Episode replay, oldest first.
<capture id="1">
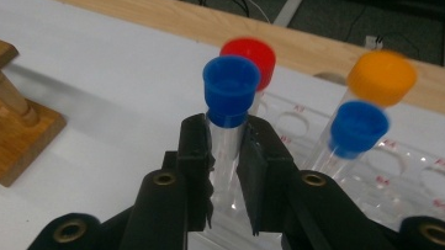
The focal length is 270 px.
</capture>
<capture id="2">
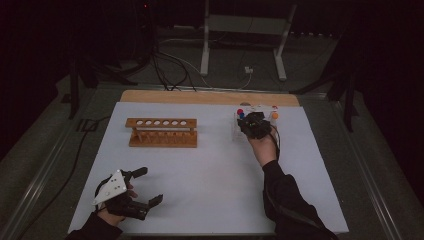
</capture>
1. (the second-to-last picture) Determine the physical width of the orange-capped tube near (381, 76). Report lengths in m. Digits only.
0.023
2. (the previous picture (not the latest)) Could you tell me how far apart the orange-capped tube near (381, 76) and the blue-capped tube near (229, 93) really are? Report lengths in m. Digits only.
0.066
